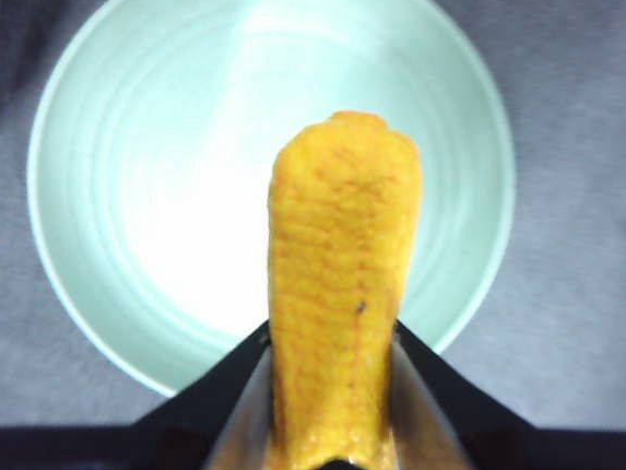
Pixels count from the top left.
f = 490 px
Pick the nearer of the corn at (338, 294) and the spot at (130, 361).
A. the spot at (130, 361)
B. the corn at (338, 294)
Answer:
B. the corn at (338, 294)
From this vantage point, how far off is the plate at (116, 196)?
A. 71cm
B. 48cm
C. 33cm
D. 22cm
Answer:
D. 22cm
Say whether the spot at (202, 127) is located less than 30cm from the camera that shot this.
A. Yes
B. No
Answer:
A. Yes
